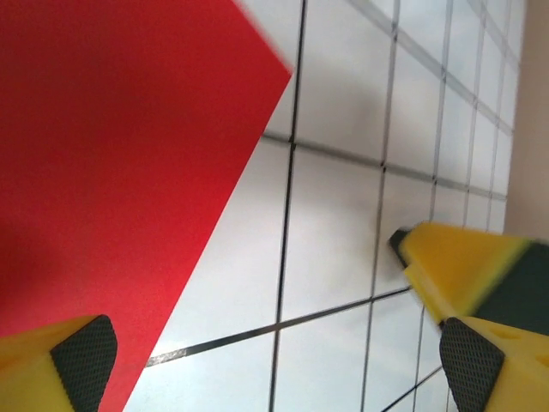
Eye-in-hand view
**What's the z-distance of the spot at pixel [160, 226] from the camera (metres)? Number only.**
0.135

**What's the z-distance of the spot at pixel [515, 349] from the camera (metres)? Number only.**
0.070

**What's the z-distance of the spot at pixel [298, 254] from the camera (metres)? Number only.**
0.194

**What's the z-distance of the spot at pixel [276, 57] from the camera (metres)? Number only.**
0.170

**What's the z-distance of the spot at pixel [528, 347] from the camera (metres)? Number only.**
0.071

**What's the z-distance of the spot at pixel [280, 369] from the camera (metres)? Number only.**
0.190

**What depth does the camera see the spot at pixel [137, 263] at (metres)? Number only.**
0.129

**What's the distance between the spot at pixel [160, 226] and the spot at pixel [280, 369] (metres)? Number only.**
0.111

